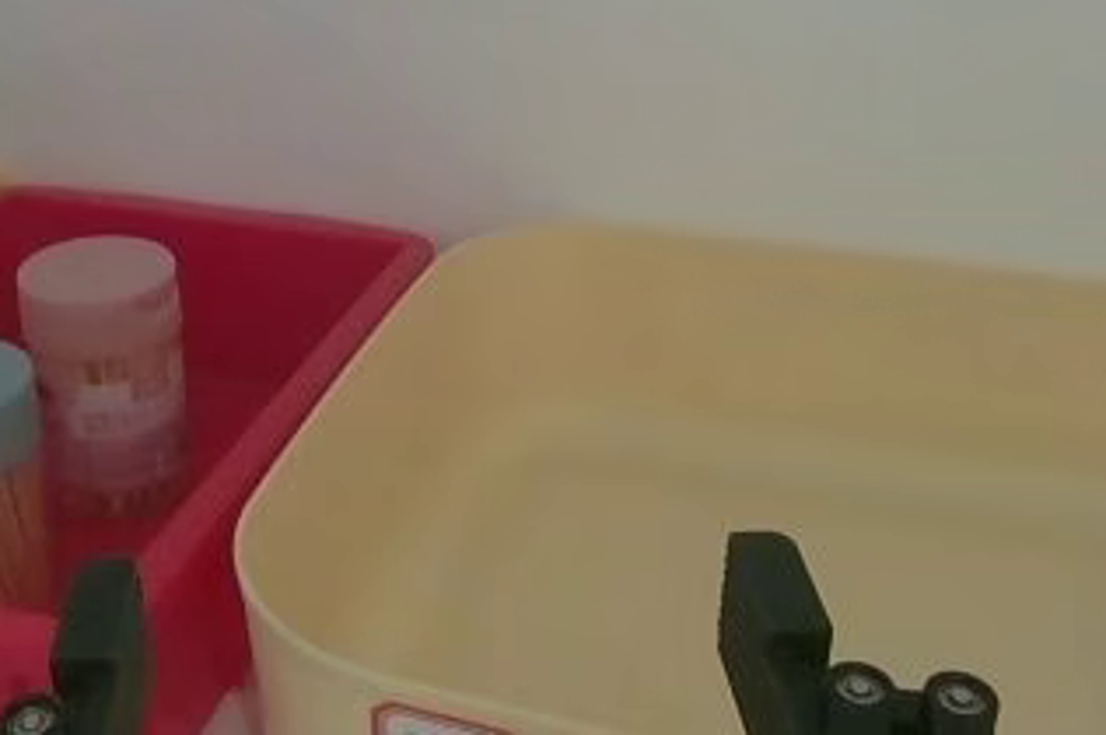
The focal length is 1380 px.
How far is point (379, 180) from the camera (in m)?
0.49
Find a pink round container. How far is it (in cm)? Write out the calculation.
Pixel: (96, 295)
Endpoints: (94, 238), (117, 513)
Size in the image = sqrt((117 - 94)^2 + (513 - 238)^2) = 276 px
Real size: about 8.8 cm
Distance from the camera = focal length * real size / size in the image = 1380 * 8.8 / 276 = 44.0 cm
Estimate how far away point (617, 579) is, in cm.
41.6
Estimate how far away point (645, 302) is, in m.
0.47
